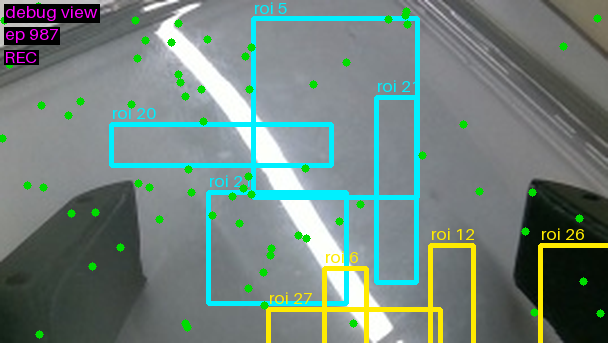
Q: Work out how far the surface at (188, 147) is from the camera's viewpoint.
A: 119 mm
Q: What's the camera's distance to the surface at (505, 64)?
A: 139 mm
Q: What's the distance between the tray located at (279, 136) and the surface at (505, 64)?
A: 67 mm
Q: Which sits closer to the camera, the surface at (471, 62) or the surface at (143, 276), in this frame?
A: the surface at (143, 276)
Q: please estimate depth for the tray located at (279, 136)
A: 123 mm
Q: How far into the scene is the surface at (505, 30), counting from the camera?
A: 146 mm
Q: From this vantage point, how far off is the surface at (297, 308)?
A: 102 mm
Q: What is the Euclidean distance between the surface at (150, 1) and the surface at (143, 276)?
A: 85 mm
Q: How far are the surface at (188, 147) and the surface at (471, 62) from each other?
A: 81 mm
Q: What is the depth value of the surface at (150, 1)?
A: 144 mm
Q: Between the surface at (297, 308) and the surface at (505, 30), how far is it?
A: 102 mm
